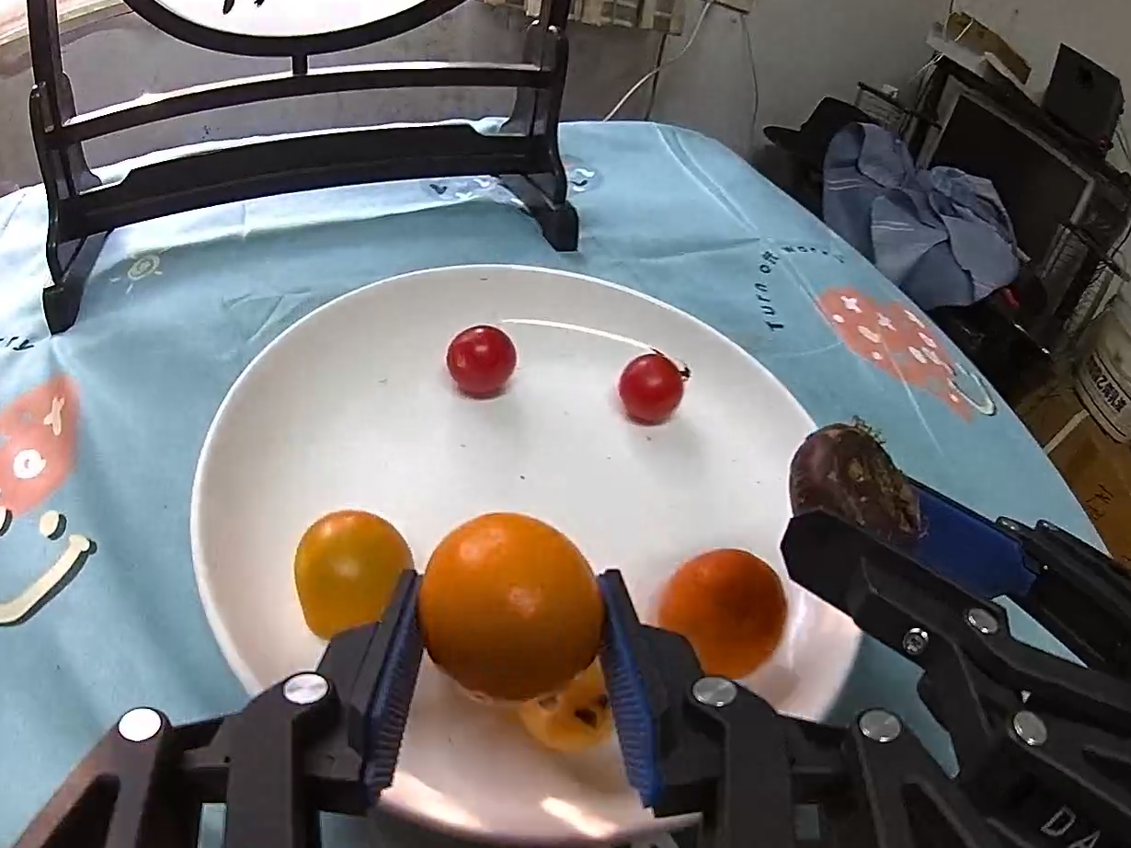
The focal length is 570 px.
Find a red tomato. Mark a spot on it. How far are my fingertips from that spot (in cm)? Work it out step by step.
Where the fingertips would meet: pixel (506, 586), depth ≈ 13.1 cm
Red tomato: pixel (479, 355), depth ≈ 24.1 cm
Ahead = object depth − fingertip depth = 24.1 − 13.1 = 11.0 cm
Right of the fingertips ≈ -1.2 cm
Down from the fingertips ≈ -7.1 cm
Straight-line distance = √(ahead² + right² + down²) = √(11.0² + (-1.2)² + (-7.1)²) = 13.1 cm
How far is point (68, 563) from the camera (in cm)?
17.2
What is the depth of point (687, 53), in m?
0.903
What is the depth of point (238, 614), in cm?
14.9
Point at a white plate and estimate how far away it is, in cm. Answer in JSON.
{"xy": [351, 414], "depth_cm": 23.4}
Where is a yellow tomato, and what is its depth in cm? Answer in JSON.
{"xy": [351, 559], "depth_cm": 15.8}
